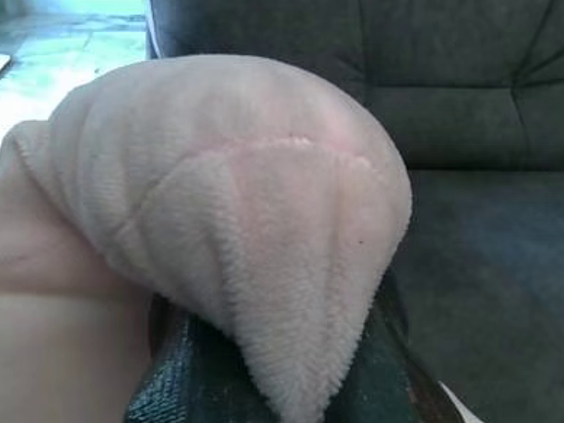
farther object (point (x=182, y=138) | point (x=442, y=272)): Point (x=442, y=272)
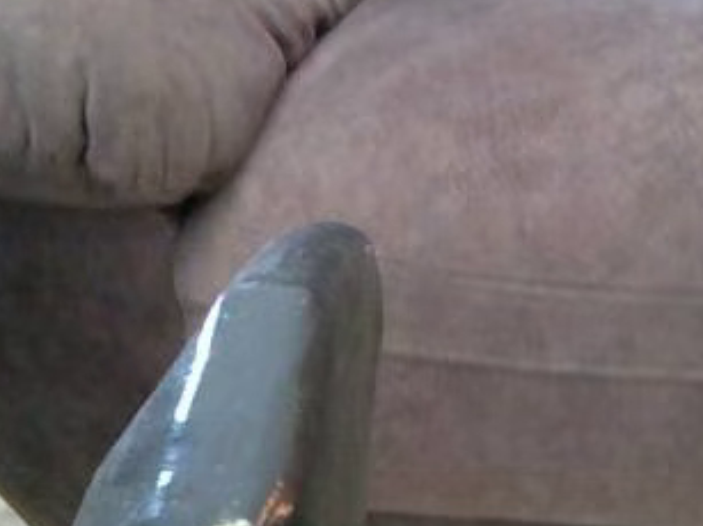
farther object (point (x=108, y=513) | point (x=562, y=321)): Point (x=562, y=321)
